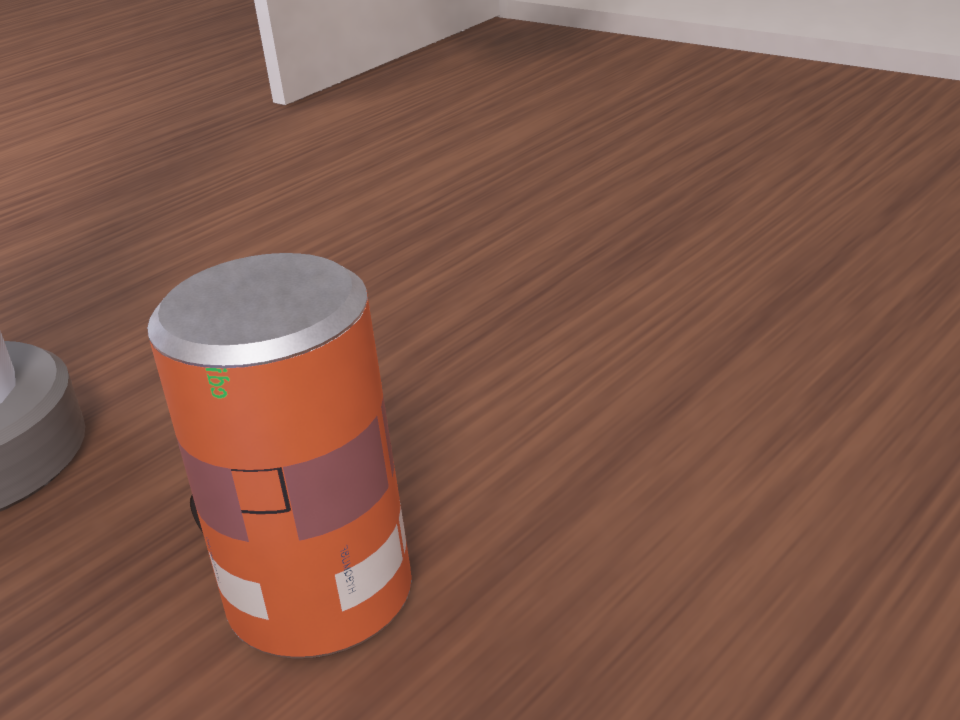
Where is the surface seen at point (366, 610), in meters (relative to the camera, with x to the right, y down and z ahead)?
(-0.037, 0.082, 0.367)

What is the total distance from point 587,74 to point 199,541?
1.895 feet

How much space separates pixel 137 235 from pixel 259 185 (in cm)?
9.3

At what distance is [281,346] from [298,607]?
0.309 ft

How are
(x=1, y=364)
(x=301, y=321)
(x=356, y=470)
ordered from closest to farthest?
1. (x=301, y=321)
2. (x=356, y=470)
3. (x=1, y=364)

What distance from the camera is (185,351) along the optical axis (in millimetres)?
314

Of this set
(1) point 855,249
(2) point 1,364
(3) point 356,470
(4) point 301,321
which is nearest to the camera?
(4) point 301,321

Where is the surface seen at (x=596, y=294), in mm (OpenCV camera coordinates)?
(60, -34, 574)

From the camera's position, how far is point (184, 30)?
112.3cm

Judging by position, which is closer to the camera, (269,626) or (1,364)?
(269,626)

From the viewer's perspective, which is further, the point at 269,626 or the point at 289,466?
the point at 269,626

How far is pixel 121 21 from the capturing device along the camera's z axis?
46.45 inches

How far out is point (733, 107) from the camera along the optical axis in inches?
31.24

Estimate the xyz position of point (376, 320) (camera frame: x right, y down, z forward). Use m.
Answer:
(-0.053, -0.020, 0.570)

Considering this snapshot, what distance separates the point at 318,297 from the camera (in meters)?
0.331

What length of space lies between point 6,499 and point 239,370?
0.198 m

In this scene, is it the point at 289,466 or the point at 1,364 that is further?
the point at 1,364

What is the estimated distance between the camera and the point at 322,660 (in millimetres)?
372

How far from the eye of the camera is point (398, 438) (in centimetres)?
47.9

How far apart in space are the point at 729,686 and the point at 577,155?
459mm

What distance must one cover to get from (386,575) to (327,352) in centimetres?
9.1

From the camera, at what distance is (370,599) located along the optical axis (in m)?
0.367

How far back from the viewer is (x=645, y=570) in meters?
0.396
